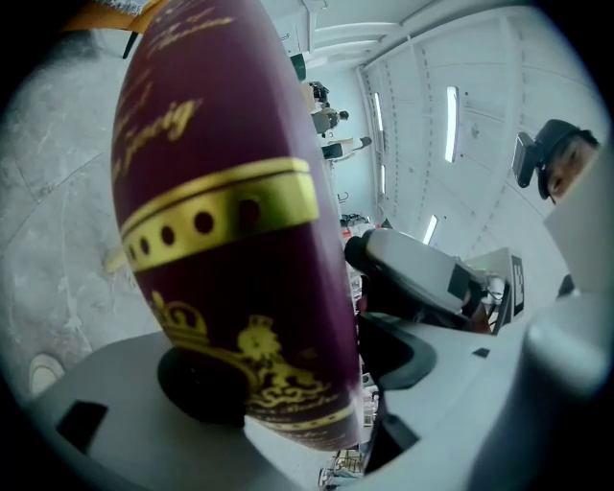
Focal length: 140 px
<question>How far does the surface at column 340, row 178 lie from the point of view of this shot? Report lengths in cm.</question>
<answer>539.2 centimetres.</answer>
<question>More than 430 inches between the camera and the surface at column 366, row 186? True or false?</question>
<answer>false</answer>
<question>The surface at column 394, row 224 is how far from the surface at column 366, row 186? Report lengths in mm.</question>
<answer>About 1976 millimetres, straight-line.</answer>
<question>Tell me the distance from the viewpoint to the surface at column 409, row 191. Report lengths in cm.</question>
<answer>It's 377.4 centimetres away.</answer>
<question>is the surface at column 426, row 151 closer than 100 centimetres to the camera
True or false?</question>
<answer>false</answer>
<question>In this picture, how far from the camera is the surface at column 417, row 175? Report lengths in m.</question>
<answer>3.069 metres, roughly.</answer>
